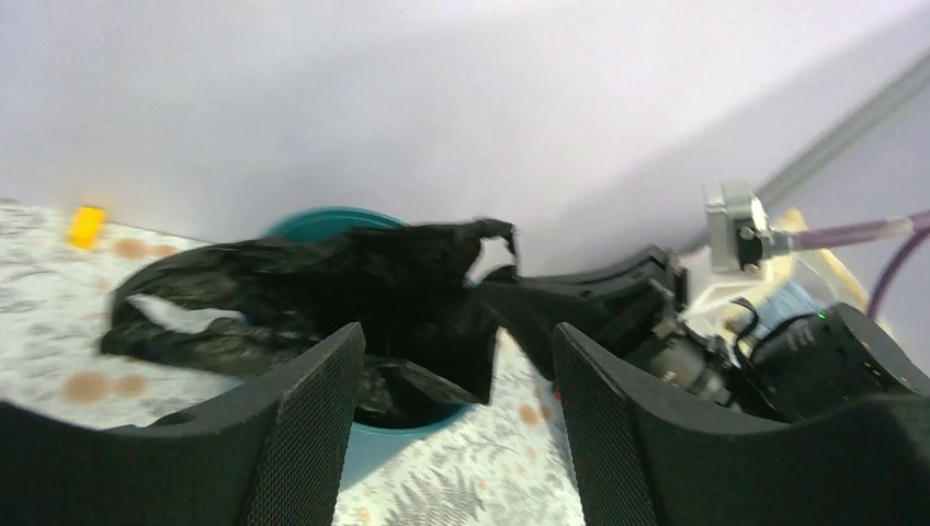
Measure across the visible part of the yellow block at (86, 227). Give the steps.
Physical size ≈ 5.5 cm
Edge pixels: (79, 248), (93, 207)
Size in pixels = √((93 − 79)² + (248 − 207)²) = 43 px
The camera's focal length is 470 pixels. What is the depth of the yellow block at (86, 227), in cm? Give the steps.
Distance from the camera = focal length × physical size / size in pixels = 470 × 5.5 / 43 = 60.1 cm
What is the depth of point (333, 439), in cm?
11.6
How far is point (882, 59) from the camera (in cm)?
66.9
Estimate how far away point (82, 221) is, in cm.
59.7
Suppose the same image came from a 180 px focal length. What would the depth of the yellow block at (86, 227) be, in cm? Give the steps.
Distance from the camera = focal length × physical size / size in pixels = 180 × 5.5 / 43 = 23.0 cm
